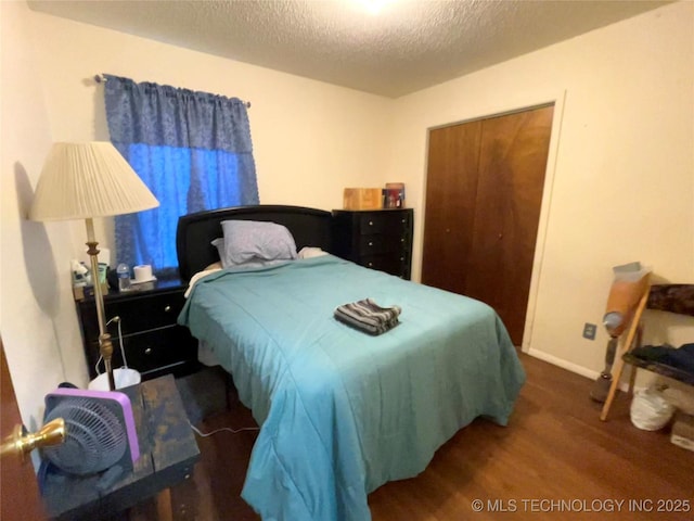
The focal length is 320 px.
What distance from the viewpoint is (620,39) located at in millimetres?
1955

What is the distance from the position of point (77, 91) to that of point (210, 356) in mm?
1867

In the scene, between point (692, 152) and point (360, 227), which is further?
point (360, 227)

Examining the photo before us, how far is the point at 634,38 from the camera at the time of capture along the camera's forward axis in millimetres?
1903

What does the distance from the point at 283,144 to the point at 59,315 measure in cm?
206

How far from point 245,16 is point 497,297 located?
2817 mm

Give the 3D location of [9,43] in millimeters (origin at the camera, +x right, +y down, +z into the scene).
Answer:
(-1370, -877, 1291)

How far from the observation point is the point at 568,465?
1.56 m

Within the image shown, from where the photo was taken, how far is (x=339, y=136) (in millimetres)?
3232

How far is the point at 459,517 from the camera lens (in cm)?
131

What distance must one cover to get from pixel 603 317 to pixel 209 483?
2513mm

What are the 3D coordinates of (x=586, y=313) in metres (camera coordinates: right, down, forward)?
(1.72, 0.38, 2.30)

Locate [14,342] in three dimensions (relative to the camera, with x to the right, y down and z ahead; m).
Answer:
(-0.93, 0.23, 0.90)

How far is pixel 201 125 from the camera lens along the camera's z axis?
237 cm

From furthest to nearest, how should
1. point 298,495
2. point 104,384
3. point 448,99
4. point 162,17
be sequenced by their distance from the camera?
point 448,99 → point 162,17 → point 104,384 → point 298,495

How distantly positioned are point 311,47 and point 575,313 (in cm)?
273

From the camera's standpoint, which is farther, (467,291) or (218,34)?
(467,291)

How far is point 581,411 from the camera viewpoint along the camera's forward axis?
1945 millimetres

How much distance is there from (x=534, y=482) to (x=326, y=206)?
8.56 ft

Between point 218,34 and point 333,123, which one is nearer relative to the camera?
point 218,34

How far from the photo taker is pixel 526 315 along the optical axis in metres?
2.65

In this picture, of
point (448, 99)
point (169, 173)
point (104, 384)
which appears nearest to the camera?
point (104, 384)

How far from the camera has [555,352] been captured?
8.17 feet
